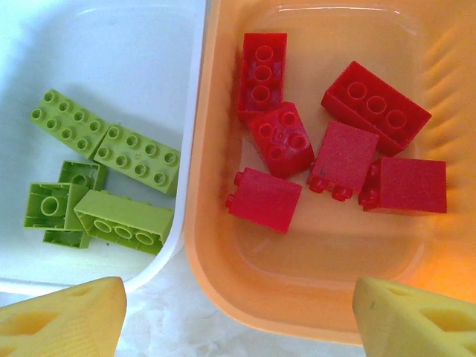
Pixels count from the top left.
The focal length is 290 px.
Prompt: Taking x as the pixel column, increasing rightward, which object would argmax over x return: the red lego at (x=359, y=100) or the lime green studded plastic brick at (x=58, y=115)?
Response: the red lego

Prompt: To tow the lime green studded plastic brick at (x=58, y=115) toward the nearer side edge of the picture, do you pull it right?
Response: no

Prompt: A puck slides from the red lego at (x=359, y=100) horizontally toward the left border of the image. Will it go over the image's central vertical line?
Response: yes

